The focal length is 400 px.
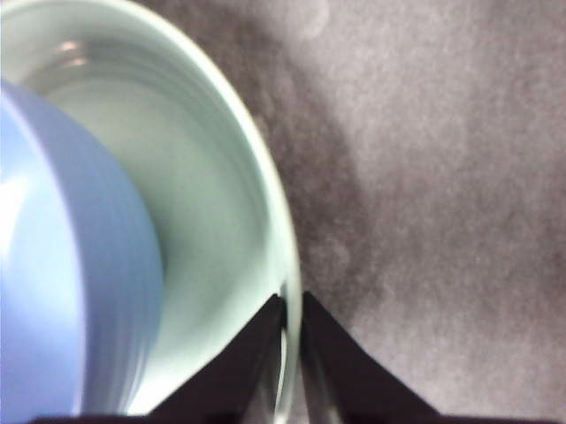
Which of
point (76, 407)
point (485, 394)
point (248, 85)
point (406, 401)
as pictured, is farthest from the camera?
point (248, 85)

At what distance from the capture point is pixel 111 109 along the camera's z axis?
0.522ft

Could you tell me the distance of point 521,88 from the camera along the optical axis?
114mm

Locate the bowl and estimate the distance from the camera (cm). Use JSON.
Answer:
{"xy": [62, 266], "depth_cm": 16.0}

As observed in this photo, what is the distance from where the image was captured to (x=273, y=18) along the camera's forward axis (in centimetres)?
13.9

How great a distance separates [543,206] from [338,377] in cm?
7.9

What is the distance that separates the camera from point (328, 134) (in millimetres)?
133

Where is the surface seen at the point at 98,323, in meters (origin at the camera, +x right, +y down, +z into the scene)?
(-0.049, 0.029, 0.102)

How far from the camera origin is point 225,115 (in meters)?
0.13

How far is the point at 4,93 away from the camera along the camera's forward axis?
0.10 meters

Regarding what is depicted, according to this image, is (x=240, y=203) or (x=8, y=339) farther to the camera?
(x=8, y=339)

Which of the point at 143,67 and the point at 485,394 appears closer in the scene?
the point at 485,394

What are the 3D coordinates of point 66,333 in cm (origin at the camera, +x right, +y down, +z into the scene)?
(-8.8, 4.8, 15.8)

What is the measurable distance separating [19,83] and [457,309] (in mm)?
182

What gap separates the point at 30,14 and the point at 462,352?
0.607 ft

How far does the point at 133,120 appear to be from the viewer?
156 mm

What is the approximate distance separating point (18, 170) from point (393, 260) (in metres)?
0.15

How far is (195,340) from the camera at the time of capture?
14.9 cm
